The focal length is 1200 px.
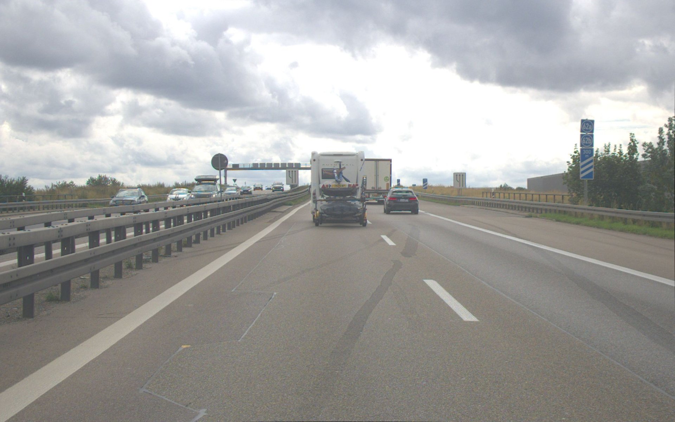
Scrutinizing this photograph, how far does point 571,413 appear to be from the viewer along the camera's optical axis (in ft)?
26.5

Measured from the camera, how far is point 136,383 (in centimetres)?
926

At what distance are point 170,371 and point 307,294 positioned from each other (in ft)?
22.8

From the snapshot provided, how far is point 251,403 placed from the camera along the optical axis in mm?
8407

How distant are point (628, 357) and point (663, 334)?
78.5 inches

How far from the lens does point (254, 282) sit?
61.0 feet

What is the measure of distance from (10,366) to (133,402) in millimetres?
2173

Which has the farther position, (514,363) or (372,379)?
(514,363)

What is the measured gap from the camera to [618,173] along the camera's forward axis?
64.9 m

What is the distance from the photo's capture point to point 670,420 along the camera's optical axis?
7864 millimetres

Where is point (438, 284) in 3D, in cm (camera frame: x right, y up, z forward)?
(158, -118, 1842)

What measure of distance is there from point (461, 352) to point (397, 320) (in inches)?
100

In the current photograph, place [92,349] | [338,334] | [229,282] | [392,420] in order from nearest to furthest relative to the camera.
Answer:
[392,420]
[92,349]
[338,334]
[229,282]

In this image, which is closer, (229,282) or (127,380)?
(127,380)

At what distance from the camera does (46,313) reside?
14.1 metres

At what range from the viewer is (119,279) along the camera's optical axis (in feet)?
63.6

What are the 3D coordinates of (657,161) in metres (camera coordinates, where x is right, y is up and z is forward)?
(16.14, 2.24, 60.26)

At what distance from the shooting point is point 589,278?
1991 centimetres

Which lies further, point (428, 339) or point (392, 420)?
point (428, 339)

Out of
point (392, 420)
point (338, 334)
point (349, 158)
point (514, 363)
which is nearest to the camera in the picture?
point (392, 420)

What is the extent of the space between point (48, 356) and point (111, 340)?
110 cm

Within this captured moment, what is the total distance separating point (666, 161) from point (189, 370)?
5323cm

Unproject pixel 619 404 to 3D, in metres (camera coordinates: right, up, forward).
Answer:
(1.97, -1.36, 8.37)
